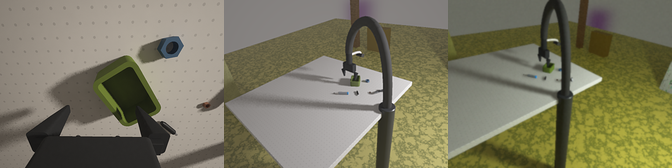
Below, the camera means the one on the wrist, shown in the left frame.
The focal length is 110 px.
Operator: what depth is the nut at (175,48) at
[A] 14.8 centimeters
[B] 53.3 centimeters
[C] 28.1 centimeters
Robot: [A] 14.8 centimeters
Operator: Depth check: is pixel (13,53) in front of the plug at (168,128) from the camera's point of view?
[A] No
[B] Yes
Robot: [B] Yes
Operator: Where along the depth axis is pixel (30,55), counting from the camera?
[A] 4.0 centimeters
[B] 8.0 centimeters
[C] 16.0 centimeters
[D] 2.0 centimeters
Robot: [C] 16.0 centimeters
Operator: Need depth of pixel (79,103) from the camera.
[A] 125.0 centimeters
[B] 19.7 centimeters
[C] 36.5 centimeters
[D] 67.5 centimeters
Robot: [B] 19.7 centimeters
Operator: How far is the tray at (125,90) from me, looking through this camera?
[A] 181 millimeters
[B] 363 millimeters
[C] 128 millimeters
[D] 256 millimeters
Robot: [A] 181 millimeters
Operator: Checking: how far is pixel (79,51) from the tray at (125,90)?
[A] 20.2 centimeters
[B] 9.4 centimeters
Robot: [B] 9.4 centimeters
